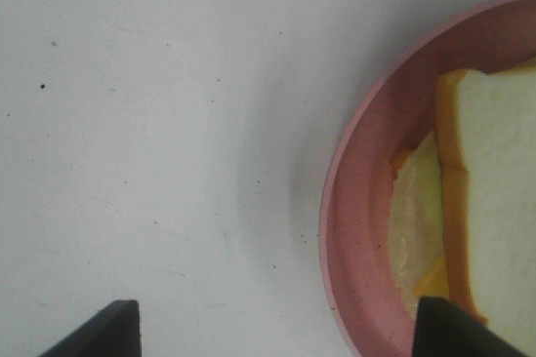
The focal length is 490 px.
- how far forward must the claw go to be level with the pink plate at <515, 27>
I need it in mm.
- The pink plate at <515, 27> is 126 mm ahead.
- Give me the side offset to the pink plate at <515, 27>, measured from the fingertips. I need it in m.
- Best guess: 0.106 m right.
